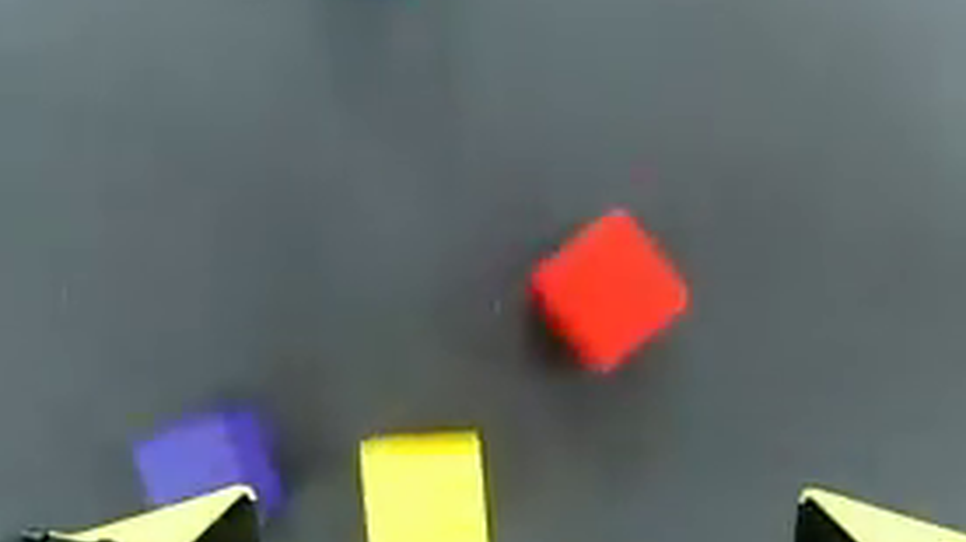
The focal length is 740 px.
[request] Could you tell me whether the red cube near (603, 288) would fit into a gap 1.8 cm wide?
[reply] No.
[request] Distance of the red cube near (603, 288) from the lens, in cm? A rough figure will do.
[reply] 20 cm.
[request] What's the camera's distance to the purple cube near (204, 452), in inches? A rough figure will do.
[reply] 7 in.
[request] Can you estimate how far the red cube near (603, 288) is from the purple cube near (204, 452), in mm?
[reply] 118 mm.
